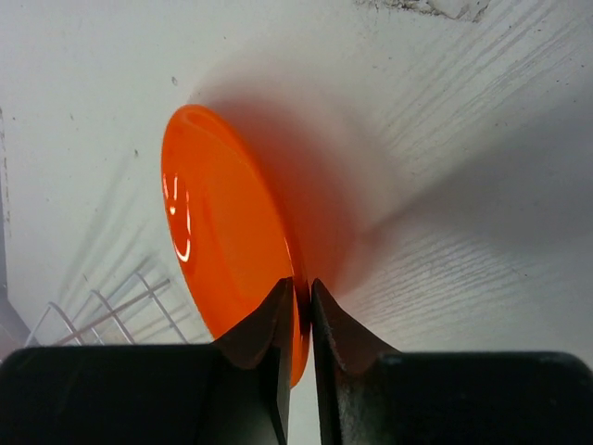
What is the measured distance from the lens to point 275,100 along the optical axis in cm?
16.4

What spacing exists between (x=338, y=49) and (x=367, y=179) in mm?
52

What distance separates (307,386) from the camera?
243 mm

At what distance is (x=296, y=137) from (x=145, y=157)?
130 mm

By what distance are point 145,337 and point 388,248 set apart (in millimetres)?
326

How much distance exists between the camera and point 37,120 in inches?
12.73

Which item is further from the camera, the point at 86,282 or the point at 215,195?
the point at 86,282

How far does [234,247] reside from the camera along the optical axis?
0.672 feet

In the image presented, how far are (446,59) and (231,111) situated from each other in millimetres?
105

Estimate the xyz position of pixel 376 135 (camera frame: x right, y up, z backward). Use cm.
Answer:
(2.9, 3.6, -14.3)

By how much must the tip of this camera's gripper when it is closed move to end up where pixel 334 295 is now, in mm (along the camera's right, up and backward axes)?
(17, -18, -44)

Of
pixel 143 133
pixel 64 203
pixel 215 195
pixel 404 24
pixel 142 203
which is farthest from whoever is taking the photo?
pixel 64 203

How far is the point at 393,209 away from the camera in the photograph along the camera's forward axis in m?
0.152

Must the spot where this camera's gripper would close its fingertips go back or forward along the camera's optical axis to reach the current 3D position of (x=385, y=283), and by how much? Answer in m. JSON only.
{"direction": "forward", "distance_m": 0.021}

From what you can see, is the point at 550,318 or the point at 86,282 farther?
the point at 86,282

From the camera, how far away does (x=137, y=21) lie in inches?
7.65

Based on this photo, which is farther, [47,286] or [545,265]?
[47,286]

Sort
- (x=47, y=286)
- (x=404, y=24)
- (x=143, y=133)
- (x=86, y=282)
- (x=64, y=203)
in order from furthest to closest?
(x=47, y=286) > (x=86, y=282) > (x=64, y=203) > (x=143, y=133) > (x=404, y=24)

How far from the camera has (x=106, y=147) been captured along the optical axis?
270mm

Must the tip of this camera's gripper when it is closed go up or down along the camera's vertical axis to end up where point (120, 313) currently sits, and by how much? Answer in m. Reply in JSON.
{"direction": "down", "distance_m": 0.077}

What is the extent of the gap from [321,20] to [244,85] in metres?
0.050

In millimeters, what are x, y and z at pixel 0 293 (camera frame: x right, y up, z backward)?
(-694, -149, -824)

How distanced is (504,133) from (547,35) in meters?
0.028

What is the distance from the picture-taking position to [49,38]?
0.253 m

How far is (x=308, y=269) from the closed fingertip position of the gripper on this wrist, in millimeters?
48

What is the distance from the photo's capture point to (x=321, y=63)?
144 millimetres

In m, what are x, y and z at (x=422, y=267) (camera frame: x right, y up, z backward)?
(0.051, -0.017, -0.156)
